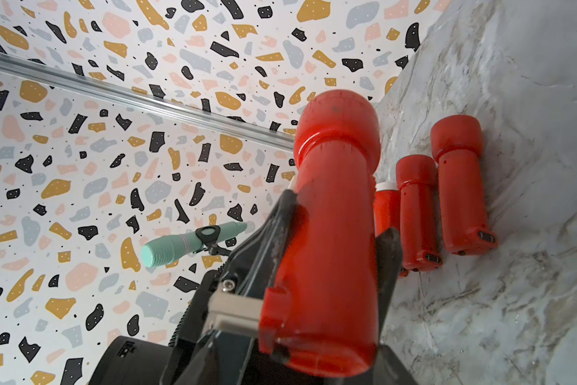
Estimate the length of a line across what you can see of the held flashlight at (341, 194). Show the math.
True size ≈ 12.0 cm
Edge pixels: (311, 374), (358, 94)
Size in pixels = sqrt((358 - 311)^2 + (374 - 94)^2) = 284 px
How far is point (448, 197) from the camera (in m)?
0.278
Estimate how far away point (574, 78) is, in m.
0.222
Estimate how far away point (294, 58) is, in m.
0.618
